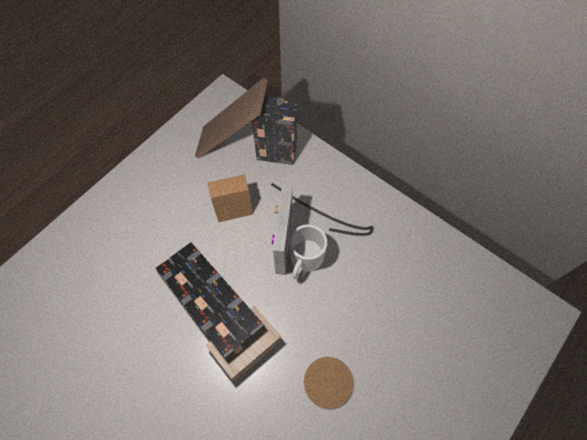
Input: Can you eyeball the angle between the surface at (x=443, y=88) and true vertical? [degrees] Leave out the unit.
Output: 0
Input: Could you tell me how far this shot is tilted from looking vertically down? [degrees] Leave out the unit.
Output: 26
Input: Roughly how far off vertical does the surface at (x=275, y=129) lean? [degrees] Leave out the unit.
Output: 0
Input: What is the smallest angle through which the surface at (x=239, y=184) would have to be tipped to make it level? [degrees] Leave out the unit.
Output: 0
